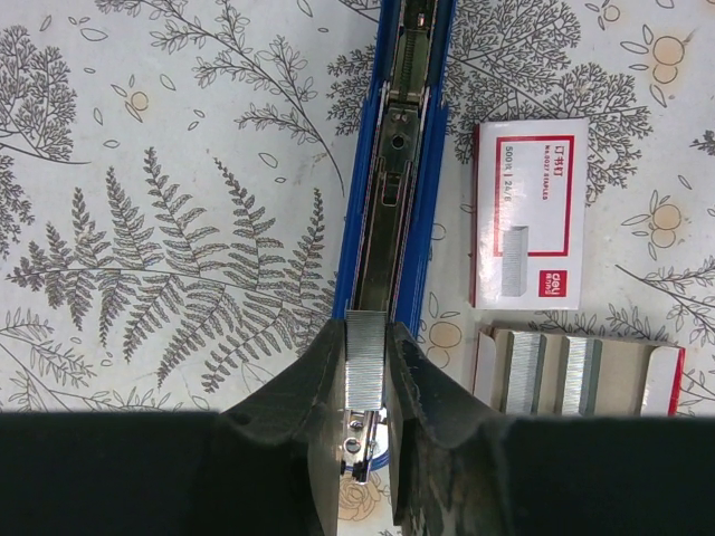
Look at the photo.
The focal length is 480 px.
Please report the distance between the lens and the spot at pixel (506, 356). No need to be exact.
Approx. 19 cm
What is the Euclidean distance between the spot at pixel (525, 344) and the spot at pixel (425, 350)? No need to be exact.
Approx. 4 cm
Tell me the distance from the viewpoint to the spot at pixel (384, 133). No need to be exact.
Approx. 16 cm
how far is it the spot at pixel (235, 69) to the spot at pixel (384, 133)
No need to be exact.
Approx. 7 cm
